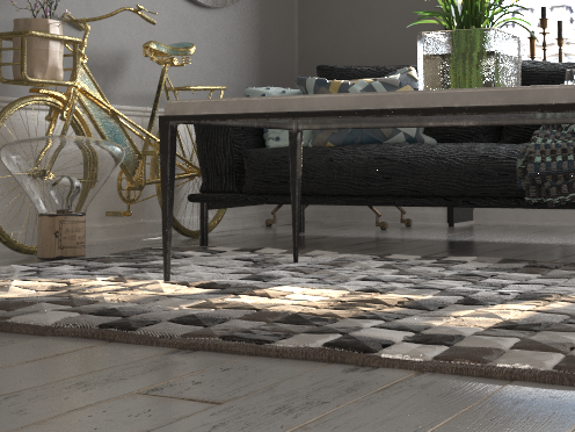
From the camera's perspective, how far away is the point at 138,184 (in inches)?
172

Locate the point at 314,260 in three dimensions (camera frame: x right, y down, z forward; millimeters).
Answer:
(91, 145, 3428)

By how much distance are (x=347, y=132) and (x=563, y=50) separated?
3352cm

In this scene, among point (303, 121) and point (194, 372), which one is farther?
point (303, 121)

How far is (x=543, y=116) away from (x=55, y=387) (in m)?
1.55

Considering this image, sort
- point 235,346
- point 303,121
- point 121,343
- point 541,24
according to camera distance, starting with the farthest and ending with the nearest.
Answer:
point 541,24 → point 303,121 → point 121,343 → point 235,346

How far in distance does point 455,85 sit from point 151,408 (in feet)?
4.73

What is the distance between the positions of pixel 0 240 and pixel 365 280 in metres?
1.54

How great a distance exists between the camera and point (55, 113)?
3994mm

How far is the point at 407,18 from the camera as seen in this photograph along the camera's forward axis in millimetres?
5563

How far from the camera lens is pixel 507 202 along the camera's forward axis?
11.8ft

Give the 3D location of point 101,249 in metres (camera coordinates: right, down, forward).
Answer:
(-0.74, 0.13, 4.18)

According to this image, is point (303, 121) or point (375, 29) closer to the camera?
point (303, 121)

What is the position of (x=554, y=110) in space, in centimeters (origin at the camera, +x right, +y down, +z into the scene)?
(59, -23, 222)

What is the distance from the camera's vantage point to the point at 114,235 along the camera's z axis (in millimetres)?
4558

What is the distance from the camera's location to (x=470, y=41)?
8.52 feet

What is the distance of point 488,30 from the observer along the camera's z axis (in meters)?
2.57

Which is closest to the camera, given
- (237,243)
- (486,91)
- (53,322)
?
(53,322)

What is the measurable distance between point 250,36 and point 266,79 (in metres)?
0.27

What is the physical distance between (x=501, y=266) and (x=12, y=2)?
79.7 inches

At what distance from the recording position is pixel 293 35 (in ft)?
19.4

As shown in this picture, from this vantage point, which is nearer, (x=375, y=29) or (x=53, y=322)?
(x=53, y=322)

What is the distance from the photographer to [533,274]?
300 cm
